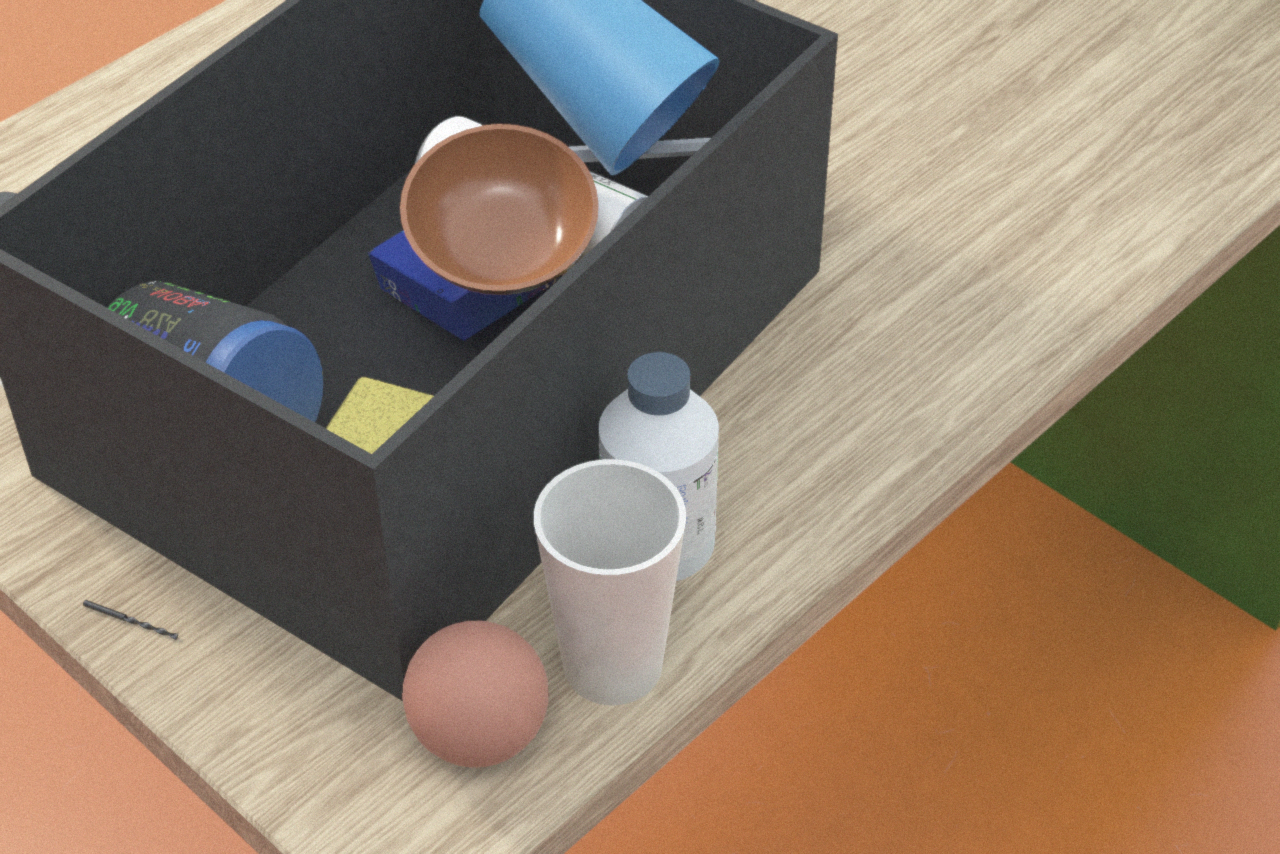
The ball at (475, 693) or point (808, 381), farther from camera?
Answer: point (808, 381)
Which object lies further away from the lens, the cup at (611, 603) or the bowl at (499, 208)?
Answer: bowl
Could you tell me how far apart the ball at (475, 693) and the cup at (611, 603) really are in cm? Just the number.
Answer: 7.4
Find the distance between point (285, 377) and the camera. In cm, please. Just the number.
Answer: 108.0
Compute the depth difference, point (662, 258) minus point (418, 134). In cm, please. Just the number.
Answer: -23.7
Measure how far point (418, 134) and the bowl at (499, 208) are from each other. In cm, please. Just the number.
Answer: 20.5
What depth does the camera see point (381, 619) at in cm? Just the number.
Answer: 98.9
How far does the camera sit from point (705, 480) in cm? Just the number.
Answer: 103.9
